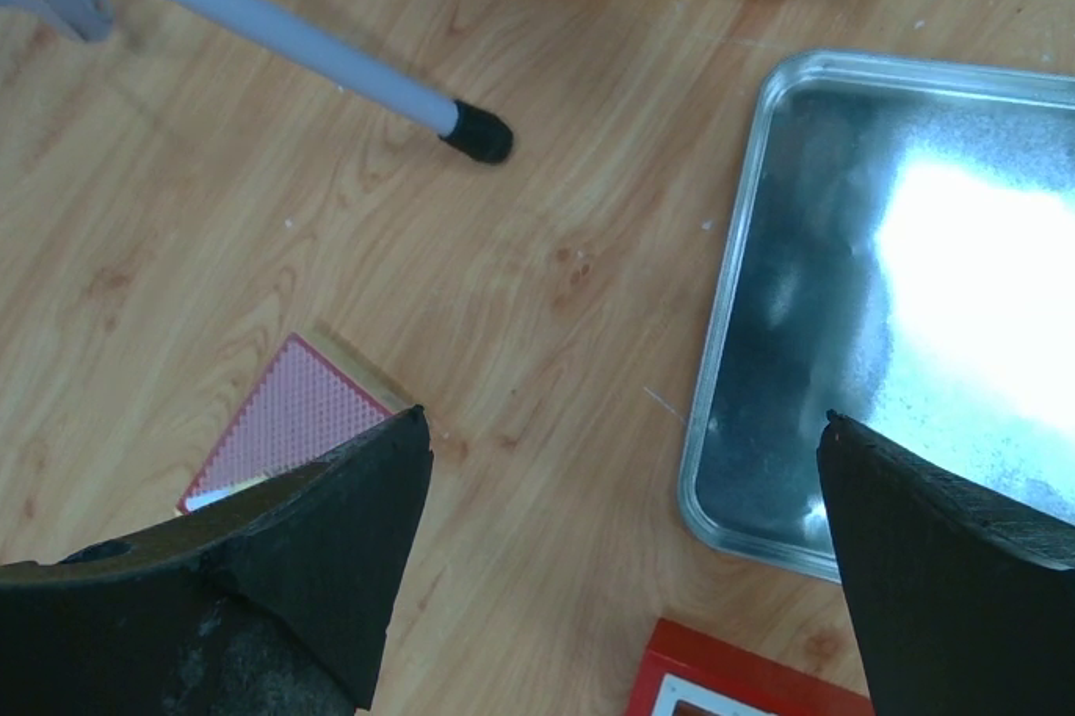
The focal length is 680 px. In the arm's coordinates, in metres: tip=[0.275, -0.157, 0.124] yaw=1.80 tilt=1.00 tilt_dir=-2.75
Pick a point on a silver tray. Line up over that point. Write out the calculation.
Silver tray: at (997, 278)
Spot straight below the gripper: (692, 418)
Gap right in the image ≈ 0.108 m
Gap up in the image ≈ 0.051 m
Image right, in the arm's axes = (cos(yaw), sin(yaw)) = (cos(1.80), sin(1.80)) = (-0.227, 0.974)
Image up, in the arm's axes = (-sin(yaw), cos(yaw)) = (-0.974, -0.227)
Move = gap right × image right + gap up × image up = 0.108 × (-0.227, 0.974) + 0.051 × (-0.974, -0.227) = (-0.074, 0.094) m
Goal = tip + move = (0.275, -0.157) + (-0.074, 0.094) = (0.201, -0.063) m
Distance to move = √((-0.074)² + 0.094²) = 0.120 m
Lined up before the move (within 0.02 m)? 0.120 ≥ 0.02, so no
